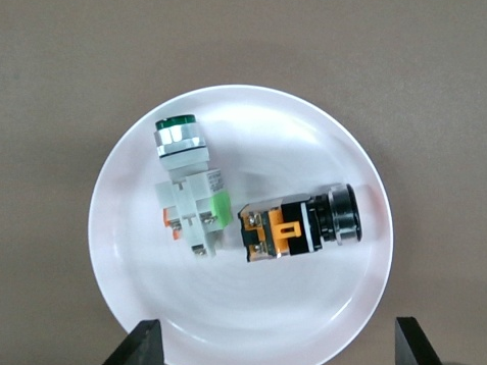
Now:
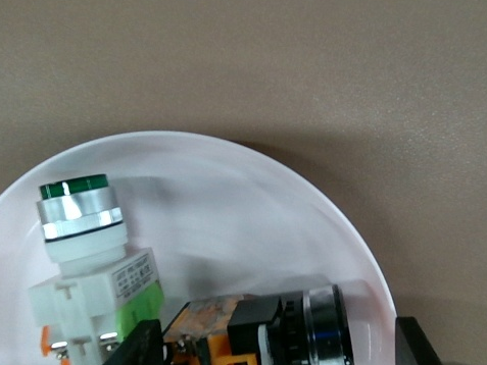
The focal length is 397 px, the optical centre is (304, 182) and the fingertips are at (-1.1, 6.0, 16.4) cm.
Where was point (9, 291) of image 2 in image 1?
[126, 199]
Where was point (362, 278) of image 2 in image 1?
[366, 183]
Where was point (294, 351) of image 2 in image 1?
[323, 222]
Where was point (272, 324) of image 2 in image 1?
[309, 203]
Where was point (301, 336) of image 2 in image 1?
[328, 213]
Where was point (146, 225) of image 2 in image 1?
[218, 153]
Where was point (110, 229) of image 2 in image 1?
[200, 150]
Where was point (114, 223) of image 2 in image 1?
[201, 146]
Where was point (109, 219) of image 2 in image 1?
[198, 143]
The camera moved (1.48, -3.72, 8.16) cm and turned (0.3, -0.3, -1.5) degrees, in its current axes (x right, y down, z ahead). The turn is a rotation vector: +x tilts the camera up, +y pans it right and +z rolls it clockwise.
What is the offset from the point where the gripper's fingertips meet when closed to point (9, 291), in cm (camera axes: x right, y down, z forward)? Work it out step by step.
Match in image 1: (126, 199)
Lens distortion: small
Without the rotation = (126, 199) rotated by (-0.3, 0.3, 1.5) degrees = (128, 196)
Parallax in x = 128 - 9 = 119 px
Pixels from centre = 128 - 304 = -176 px
Depth = (focal length · move right - pixels from centre · move ahead) / parallax = (397 · 1.48 - (-176) · 8.16) / 119 = (587.56 - (-1436.16)) / 119 = 2023.72 / 119 = 17.0 cm
Right of the camera ≈ -12.8 cm
Down from the camera ≈ 4.8 cm
Offset = (right, down, depth) - fingertips = (-12.8, 4.8, 17.0) - (-1.1, 6.0, 16.4) = (-11.7, -1.2, 0.6) cm
Between the fingers? no
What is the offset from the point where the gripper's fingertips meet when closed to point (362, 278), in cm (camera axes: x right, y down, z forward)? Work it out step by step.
Match in image 1: (366, 183)
Lens distortion: small
Without the rotation = (366, 183) rotated by (-0.3, 0.3, 1.5) degrees = (368, 187)
Parallax in y = 187 - 278 = -91 px
Pixels from centre = 187 - 182 = 5 px
Depth = (focal length · move down - pixels from centre · move ahead) / parallax = (397 · (-3.72) - 5 · 8.16) / (-91) = (-1476.84 - 40.8) / (-91) = -1517.64 / (-91) = 16.7 cm
Right of the camera = (x - centre x) · depth / focal length = (362 - 304) · 16.7 / 397 = 2.4 cm
Down from the camera = (y - centre y) · depth / focal length = (278 - 182) · 16.7 / 397 = 4.0 cm
Offset = (right, down, depth) - fingertips = (2.4, 4.0, 16.7) - (-1.1, 6.0, 16.4) = (3.5, -2.0, 0.3) cm
Between the fingers? maybe
